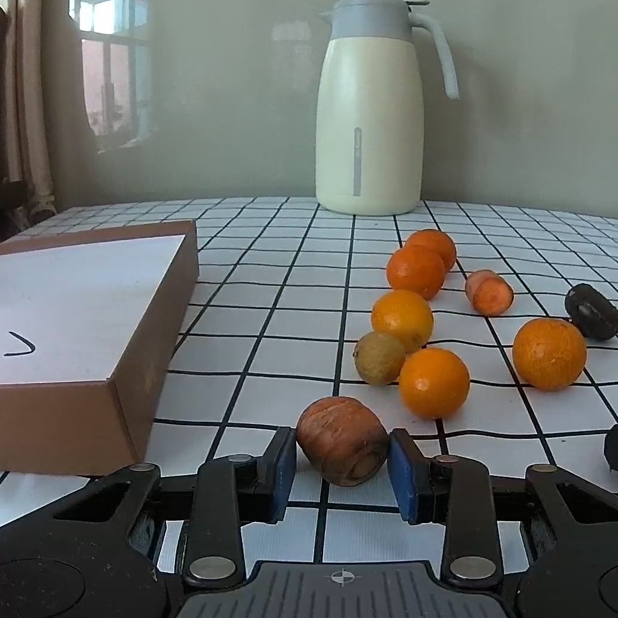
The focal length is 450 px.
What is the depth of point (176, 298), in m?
0.25
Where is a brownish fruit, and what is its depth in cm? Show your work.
Position in the image: (341, 436)
Opposite edges: (312, 403), (373, 474)
Span in the image = sqrt((373 - 312)^2 + (474 - 403)^2) = 94 px
True span: about 3.2 cm
Depth = focal length * true span / span in the image = 450 * 3.2 / 94 = 15.3 cm
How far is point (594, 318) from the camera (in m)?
0.24
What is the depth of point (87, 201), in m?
0.65
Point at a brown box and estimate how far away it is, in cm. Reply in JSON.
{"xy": [22, 355], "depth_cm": 22.8}
